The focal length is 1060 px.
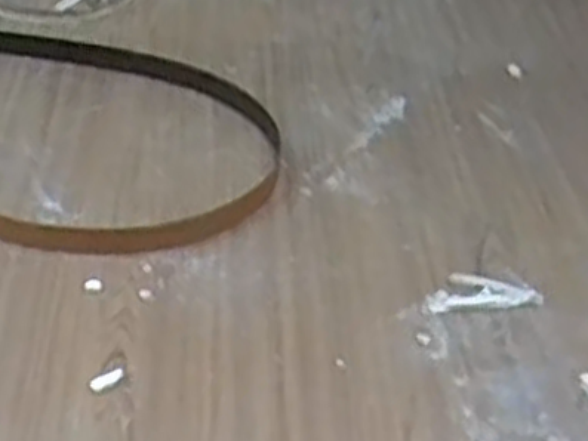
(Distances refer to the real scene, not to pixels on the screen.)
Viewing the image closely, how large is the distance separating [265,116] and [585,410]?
581 millimetres

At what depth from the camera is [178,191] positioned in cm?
125.3

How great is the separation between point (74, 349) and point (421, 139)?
57.6 centimetres

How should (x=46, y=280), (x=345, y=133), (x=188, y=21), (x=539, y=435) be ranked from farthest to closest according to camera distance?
(x=188, y=21) > (x=345, y=133) > (x=46, y=280) > (x=539, y=435)

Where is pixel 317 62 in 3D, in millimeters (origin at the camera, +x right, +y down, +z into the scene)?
(34, -229, 1549)

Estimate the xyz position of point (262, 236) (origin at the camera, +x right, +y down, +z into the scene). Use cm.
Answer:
(-3.5, 1.8, 119.6)

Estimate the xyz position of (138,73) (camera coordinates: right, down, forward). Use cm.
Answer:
(-21.9, -20.8, 148.0)

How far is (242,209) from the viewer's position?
47.69 inches

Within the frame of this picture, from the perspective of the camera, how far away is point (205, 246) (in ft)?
3.86

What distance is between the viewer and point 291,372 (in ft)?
3.38

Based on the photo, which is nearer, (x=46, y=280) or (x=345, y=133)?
(x=46, y=280)

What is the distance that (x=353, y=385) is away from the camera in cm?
103.1

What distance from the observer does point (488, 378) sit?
1040mm

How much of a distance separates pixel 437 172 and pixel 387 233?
0.14m

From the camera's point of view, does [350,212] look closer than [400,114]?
Yes

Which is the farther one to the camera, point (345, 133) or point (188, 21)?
point (188, 21)

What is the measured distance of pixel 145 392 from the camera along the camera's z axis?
3.272 feet

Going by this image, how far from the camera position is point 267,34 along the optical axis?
1.59m

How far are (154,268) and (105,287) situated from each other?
64 mm

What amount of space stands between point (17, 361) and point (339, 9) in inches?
35.19

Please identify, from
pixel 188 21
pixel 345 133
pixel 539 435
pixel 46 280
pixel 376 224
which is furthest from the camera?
pixel 188 21

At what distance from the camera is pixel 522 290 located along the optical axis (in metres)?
1.14

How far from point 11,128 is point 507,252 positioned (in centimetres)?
64.3
